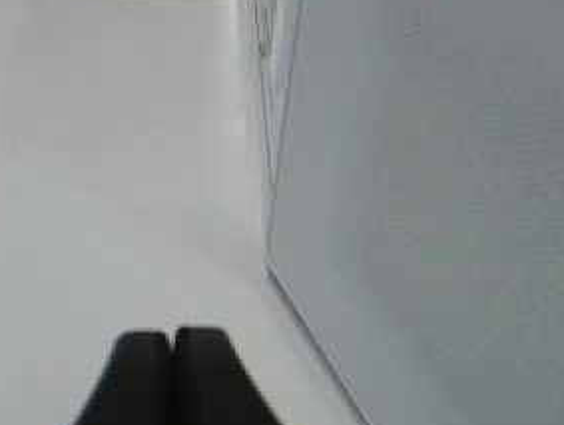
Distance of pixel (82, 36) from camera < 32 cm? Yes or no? no
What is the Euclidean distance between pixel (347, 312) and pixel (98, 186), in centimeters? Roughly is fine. Around 16 cm, point to point.
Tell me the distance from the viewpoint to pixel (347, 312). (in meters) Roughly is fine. That's 0.39 m.
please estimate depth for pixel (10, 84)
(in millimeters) About 528 mm.
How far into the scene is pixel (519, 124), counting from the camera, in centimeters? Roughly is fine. Approximately 27 cm.
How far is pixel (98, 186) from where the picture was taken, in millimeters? Approximately 485 mm.
